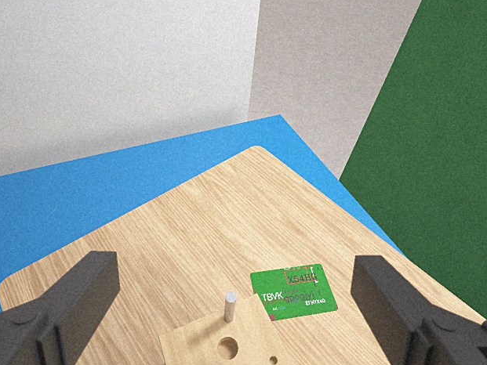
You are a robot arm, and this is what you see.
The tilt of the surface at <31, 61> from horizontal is 90 deg.
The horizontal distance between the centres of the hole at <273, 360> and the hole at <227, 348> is 3.4 cm.
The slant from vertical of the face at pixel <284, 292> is 90 deg.
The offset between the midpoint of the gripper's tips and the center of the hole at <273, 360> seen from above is 3.6 cm.
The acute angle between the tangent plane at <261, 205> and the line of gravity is 90 deg.
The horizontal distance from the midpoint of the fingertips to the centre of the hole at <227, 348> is 1.2 cm.
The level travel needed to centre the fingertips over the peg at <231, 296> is 3.2 cm.
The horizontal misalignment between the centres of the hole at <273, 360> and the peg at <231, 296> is 4.3 cm.
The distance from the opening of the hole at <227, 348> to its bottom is 0.9 cm.
